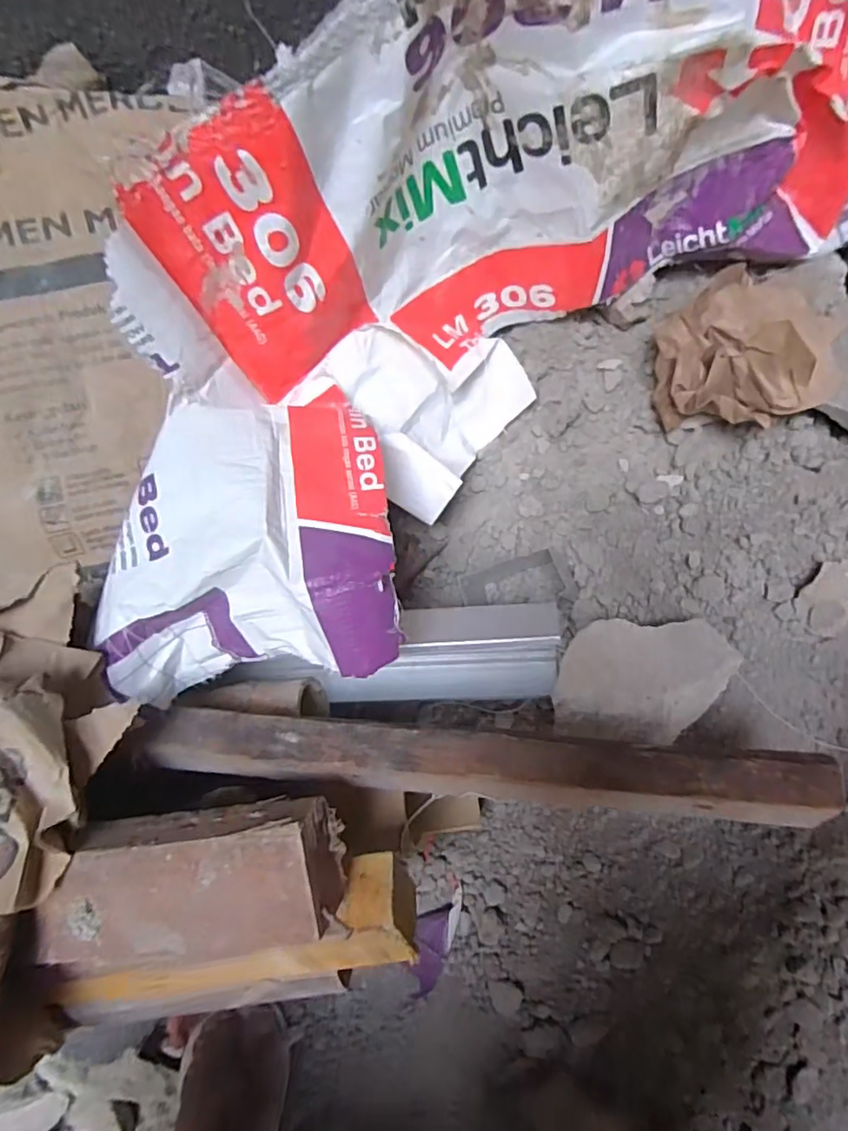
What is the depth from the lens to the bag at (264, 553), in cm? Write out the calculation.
Edge pixels: (180, 403), (180, 695)
True size across the line of sight ≈ 17.4 cm
Size in the image = 695 − 403 = 292 px
Focal length ≈ 570 px
Distance from the camera = focal length × true size / size in the image = 570 × 17.4 / 292 = 34.0 cm
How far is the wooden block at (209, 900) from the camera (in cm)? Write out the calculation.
Edge pixels: (37, 910), (343, 870)
True size across the line of sight ≈ 15.2 cm
Size in the image = √((343 − 37)² + (910 − 870)²) = 309 px
Distance from the camera = focal length × true size / size in the image = 570 × 15.2 / 309 = 28.0 cm
